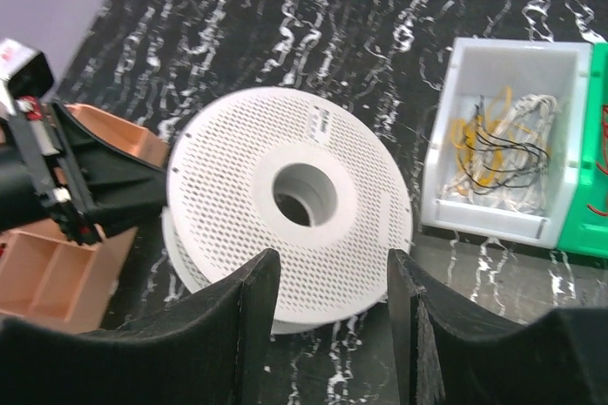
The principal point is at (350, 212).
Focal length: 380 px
What translation vector, in millimeters, points from the camera to the white perforated spool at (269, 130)? Axes: x right, y down, z forward. (-64, -65, 296)
